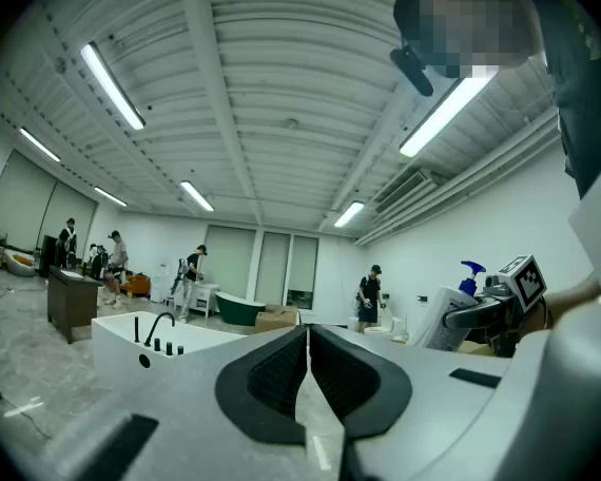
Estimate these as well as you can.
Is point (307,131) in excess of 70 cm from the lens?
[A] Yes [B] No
[A] Yes
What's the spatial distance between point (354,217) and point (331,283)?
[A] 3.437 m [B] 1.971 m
[B] 1.971 m
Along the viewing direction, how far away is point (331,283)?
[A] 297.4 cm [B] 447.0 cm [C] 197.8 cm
[B] 447.0 cm
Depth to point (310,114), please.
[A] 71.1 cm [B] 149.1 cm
[B] 149.1 cm
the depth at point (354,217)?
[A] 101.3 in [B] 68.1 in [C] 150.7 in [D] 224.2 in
[C] 150.7 in
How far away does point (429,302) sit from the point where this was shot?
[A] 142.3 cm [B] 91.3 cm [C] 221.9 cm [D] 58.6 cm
[C] 221.9 cm
